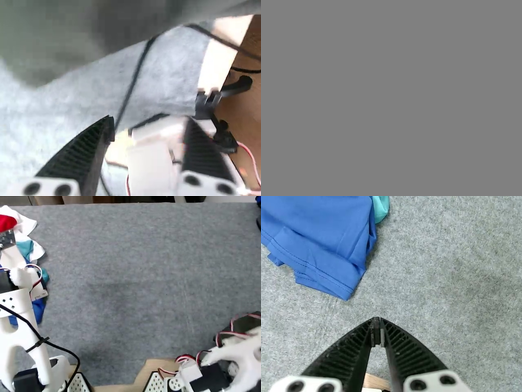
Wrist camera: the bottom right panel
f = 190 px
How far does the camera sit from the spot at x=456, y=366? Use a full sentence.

Seen from the camera, the spot at x=456, y=366 lies at a depth of 27.9 centimetres.

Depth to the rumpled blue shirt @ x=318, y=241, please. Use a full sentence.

The rumpled blue shirt @ x=318, y=241 appears at a camera distance of 22.0 centimetres.

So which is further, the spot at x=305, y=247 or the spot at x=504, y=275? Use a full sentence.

As for the spot at x=305, y=247 and the spot at x=504, y=275, the farther away is the spot at x=504, y=275.

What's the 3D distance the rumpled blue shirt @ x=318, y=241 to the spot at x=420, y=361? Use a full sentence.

Measured in 3D, the distance from the rumpled blue shirt @ x=318, y=241 to the spot at x=420, y=361 is 18.9 centimetres.

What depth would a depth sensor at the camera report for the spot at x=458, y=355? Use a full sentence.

Relative to the camera, the spot at x=458, y=355 sits at a depth of 27.7 centimetres.

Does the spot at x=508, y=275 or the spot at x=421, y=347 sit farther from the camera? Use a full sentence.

Of the spot at x=508, y=275 and the spot at x=421, y=347, the one sitting further away is the spot at x=508, y=275.

